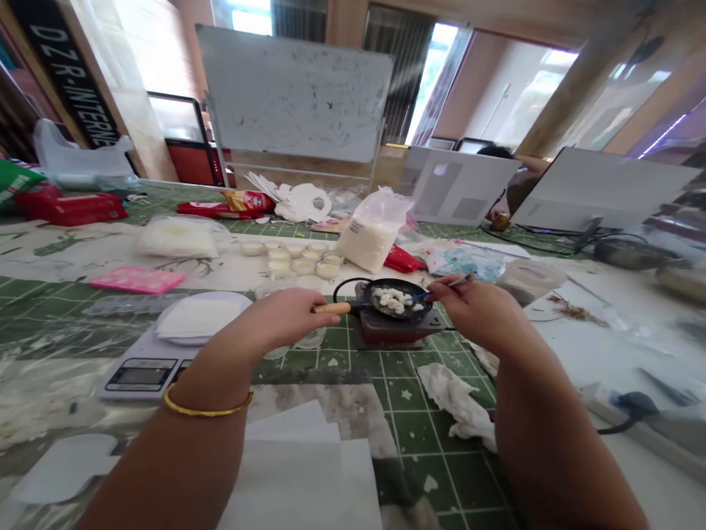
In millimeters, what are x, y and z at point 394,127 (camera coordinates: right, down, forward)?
(378, -1657, 2119)

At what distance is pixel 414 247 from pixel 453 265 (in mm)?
189

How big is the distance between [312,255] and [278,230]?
0.805 ft

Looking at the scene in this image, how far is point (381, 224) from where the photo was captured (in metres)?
0.51

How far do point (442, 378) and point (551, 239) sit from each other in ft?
3.57

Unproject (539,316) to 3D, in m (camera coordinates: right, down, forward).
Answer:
(0.398, 0.145, 0.497)

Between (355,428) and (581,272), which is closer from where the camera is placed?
(355,428)

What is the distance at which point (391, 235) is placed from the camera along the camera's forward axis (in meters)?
0.54

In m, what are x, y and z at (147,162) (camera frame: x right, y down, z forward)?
(-1.953, -1.303, 2.170)

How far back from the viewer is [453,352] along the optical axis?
0.39 meters

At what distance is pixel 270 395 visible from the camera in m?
0.28

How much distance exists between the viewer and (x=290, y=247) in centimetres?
57.6

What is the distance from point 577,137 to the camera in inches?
66.13

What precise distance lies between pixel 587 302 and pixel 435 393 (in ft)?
1.79

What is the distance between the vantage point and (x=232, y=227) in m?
0.71

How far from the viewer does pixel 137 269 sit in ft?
1.50

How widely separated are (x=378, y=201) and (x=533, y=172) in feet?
5.16

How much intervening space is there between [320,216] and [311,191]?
0.613 feet

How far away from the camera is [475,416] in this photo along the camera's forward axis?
28.5 cm
